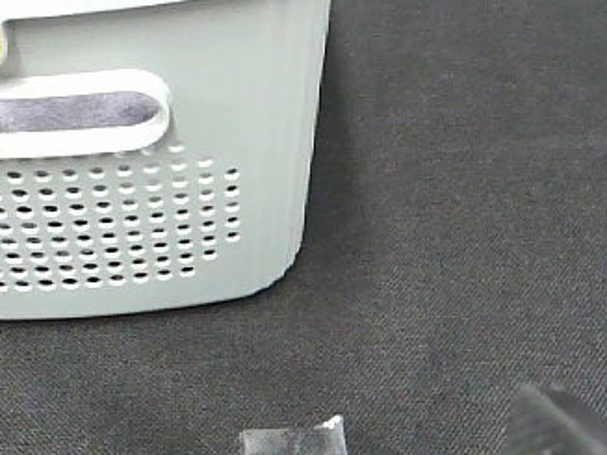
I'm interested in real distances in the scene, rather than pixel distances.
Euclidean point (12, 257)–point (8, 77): 106 mm
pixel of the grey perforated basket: (56, 216)
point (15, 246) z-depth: 373 mm
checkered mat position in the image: checkered mat not visible
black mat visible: yes
